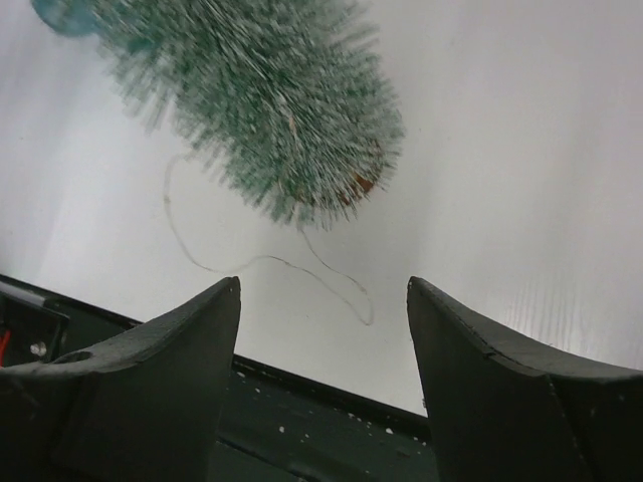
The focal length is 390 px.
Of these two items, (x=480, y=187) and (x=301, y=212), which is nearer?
(x=480, y=187)

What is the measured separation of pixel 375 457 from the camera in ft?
1.002

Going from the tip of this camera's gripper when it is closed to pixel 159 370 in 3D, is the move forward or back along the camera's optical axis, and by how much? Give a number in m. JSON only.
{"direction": "back", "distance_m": 0.071}

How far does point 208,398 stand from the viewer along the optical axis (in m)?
0.109

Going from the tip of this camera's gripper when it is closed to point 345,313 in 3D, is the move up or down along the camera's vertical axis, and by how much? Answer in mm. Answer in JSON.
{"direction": "down", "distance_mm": 43}

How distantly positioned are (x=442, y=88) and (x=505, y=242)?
5.69 inches

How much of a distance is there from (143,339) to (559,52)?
0.375m

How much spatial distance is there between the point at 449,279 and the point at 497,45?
0.677ft

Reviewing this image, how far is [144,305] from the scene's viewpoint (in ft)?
1.282

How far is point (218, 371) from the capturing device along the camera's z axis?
0.119m

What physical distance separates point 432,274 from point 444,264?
0.013 metres

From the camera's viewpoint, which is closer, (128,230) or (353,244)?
(353,244)

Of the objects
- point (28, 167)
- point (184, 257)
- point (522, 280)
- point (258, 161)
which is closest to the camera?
point (258, 161)

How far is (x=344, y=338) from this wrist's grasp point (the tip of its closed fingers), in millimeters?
193

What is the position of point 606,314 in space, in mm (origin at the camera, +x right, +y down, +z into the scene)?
(203, 52, 282)

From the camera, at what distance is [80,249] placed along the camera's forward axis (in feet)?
1.392

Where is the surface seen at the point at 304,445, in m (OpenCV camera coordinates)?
(-0.017, 0.167, 0.322)

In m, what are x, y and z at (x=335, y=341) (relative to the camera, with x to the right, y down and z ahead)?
(0.008, 0.083, 0.333)

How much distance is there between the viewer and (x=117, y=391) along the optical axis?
0.206 feet

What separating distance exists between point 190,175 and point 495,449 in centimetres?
38.3

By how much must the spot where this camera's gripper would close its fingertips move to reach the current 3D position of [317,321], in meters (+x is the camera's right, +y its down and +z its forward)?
(-0.006, 0.051, 0.190)

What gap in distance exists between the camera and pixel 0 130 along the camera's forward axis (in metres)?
0.489

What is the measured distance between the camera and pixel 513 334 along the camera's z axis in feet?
0.297

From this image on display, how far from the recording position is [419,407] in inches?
12.09

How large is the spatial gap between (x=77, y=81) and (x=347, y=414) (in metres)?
0.481

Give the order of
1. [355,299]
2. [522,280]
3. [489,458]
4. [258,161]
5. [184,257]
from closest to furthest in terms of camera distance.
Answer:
[489,458]
[258,161]
[522,280]
[355,299]
[184,257]
